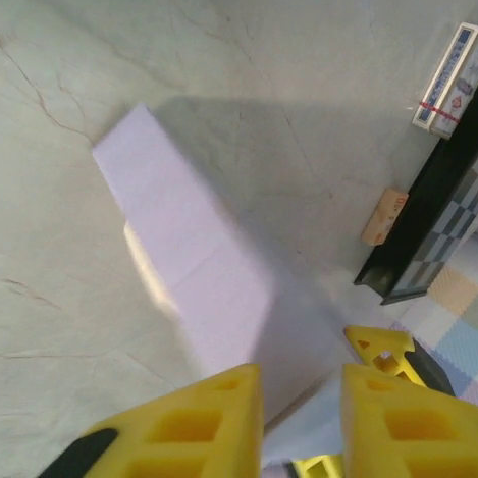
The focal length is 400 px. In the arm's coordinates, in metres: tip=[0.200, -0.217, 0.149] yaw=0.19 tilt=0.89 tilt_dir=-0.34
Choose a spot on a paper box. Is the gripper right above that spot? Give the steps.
Paper box: pixel (194, 253)
Where the gripper would land: (47, 150)
Offset right in the picture ≈ 0.010 m
Offset up in the picture ≈ -0.008 m
Picture right, in the arm's axes = (cos(yaw), sin(yaw)) = (cos(0.19), sin(0.19)) = (0.982, 0.189)
Picture up, in the arm's axes = (-sin(yaw), cos(yaw)) = (-0.189, 0.982)
Move = offset right × picture right + offset up × picture up = 0.010 × (0.982, 0.189) + (-0.008) × (-0.189, 0.982) = (0.011, -0.006) m
Target = tip + move = (0.200, -0.217) + (0.011, -0.006) = (0.211, -0.223) m
Distance to move = √(0.011² + (-0.006)²) = 0.013 m
Lined up (within 0.02 m)? 0.013 < 0.02, so yes
